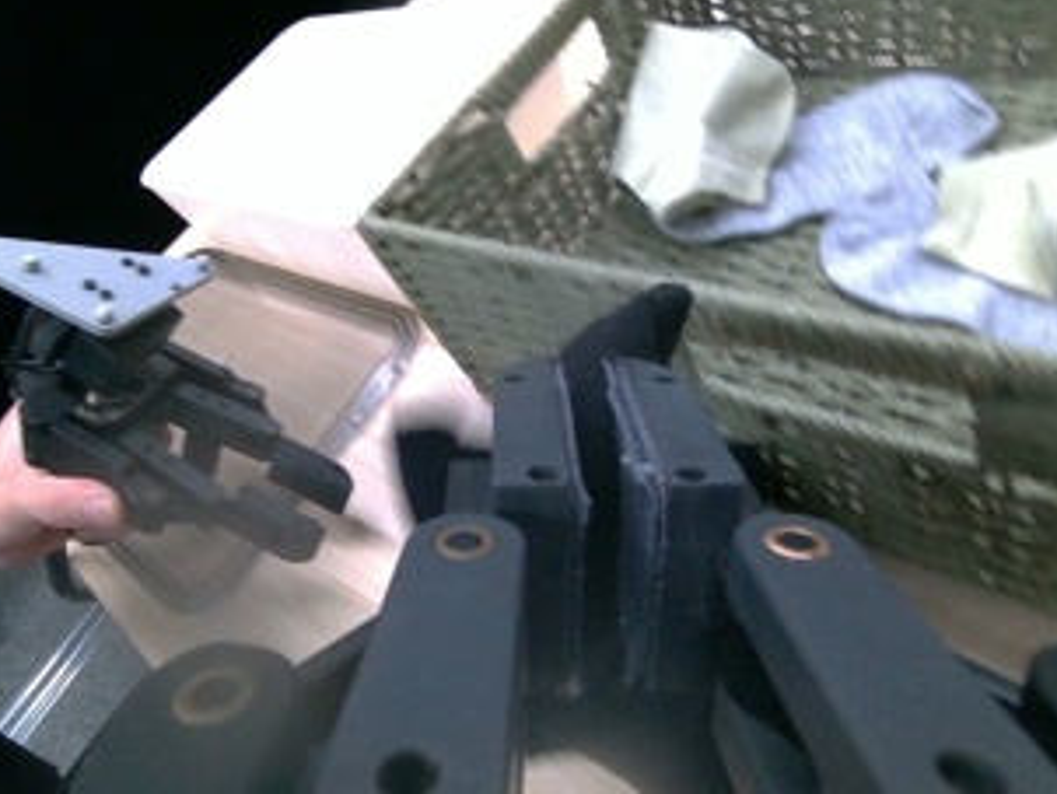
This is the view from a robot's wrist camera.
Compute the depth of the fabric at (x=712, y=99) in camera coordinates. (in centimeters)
Approx. 35.4 centimeters.
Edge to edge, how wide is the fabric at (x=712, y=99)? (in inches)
Approx. 3.0 inches.
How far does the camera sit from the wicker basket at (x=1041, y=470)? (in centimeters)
Approx. 17.5 centimeters.
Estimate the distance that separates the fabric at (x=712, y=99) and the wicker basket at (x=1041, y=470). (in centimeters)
Approx. 23.5 centimeters.
